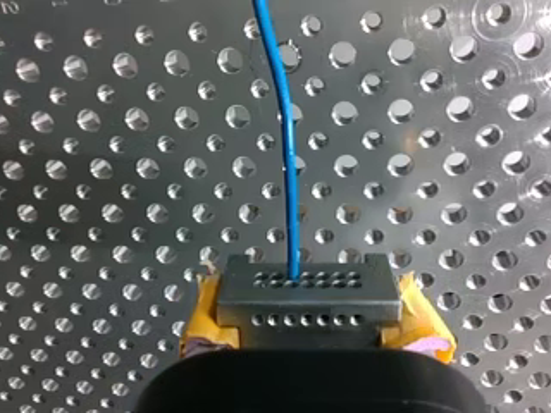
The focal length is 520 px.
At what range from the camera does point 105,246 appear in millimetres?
233

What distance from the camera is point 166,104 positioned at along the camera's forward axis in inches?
7.83

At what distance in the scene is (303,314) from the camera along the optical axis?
115mm

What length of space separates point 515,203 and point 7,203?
210 millimetres

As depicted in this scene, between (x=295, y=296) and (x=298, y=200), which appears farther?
(x=298, y=200)

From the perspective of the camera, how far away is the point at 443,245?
20.1cm

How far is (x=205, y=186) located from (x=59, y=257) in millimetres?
82

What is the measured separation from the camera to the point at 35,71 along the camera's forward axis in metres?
0.206

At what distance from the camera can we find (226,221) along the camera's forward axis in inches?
8.48

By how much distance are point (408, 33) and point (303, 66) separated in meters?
0.037

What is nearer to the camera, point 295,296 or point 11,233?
point 295,296

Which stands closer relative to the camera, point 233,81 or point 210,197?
point 233,81

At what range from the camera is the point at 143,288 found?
239 millimetres

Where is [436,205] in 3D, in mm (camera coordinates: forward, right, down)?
(195, 61, 0)

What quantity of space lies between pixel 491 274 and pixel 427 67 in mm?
86

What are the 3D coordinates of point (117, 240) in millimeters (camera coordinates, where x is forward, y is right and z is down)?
(230, -69, 15)

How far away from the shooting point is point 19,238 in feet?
0.791
